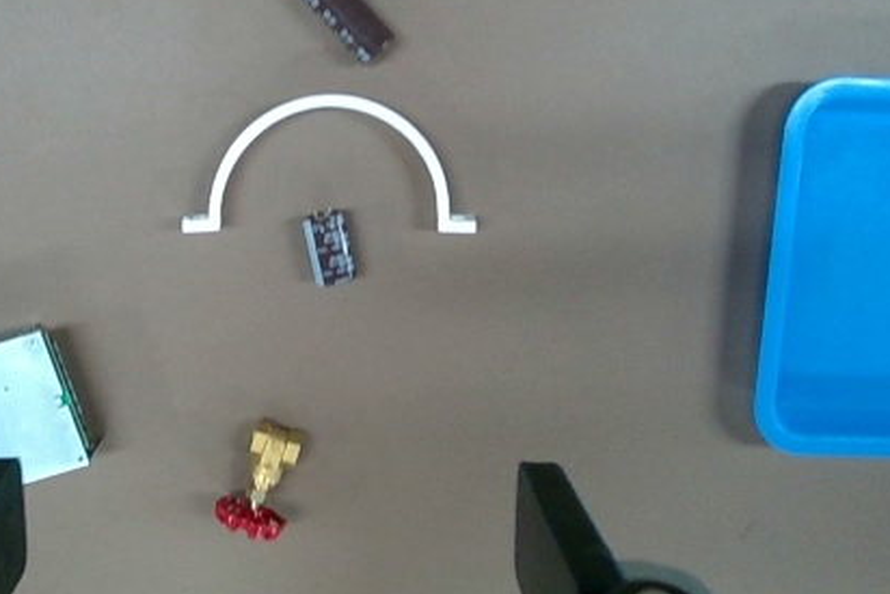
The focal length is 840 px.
**Question:** What's the camera depth reading for the dark brown capacitor, in cm? Number only.
**Answer:** 54.4

**Question:** Compute the lateral displacement of the dark brown capacitor from the center of the fingertips. I need it in cm. Number only. Use signs: + is left.
**Answer:** -2.5

**Question:** Along the gripper frame's vertical axis, how far is the dark brown capacitor from where the gripper points, in cm? Number only. Count down as positive.
**Answer:** -13.9

